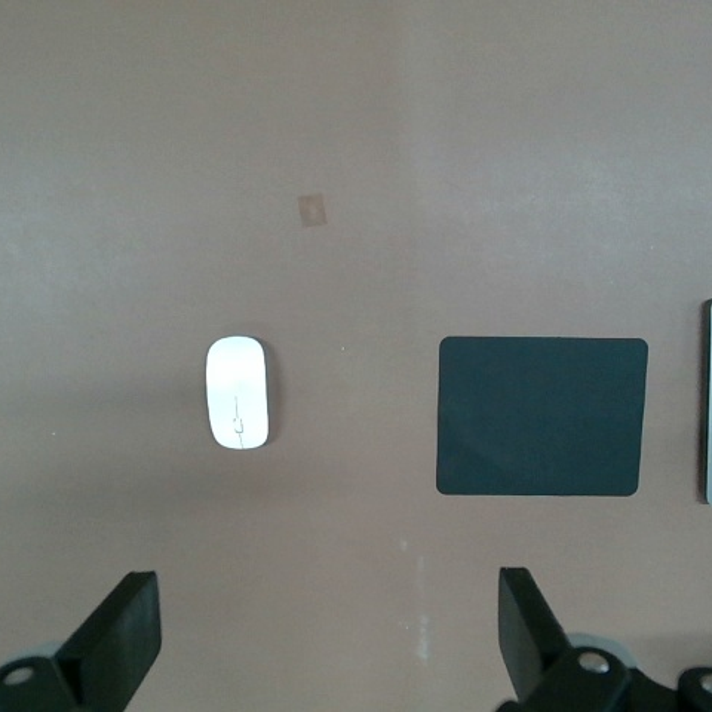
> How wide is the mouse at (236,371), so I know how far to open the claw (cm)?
roughly 5.8 cm
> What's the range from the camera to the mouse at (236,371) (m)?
roughly 0.559 m
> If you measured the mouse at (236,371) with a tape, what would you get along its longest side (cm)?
roughly 11.3 cm
